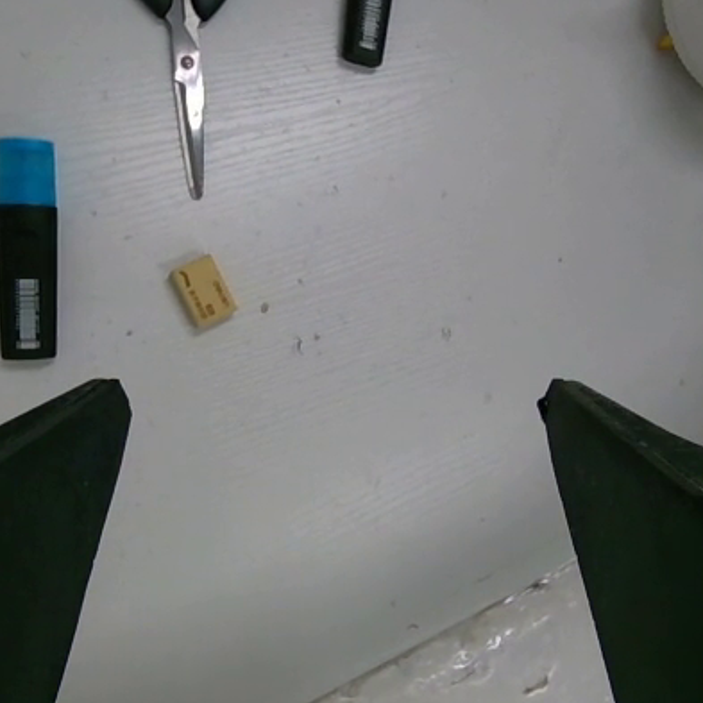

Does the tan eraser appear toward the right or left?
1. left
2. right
1
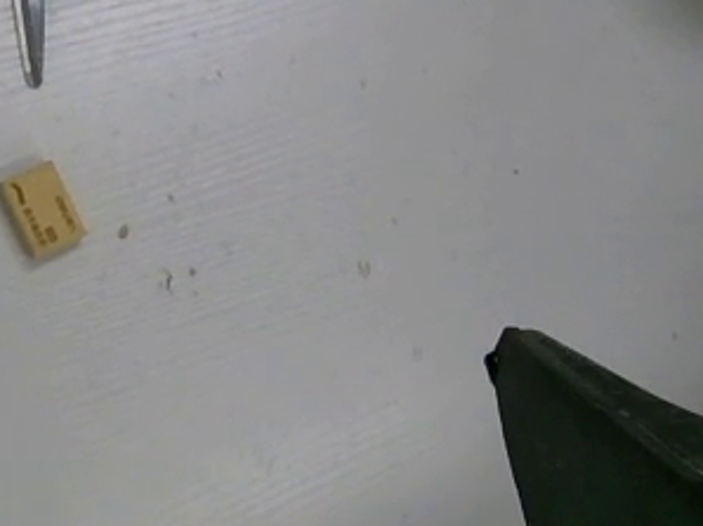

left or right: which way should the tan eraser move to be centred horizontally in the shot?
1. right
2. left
1
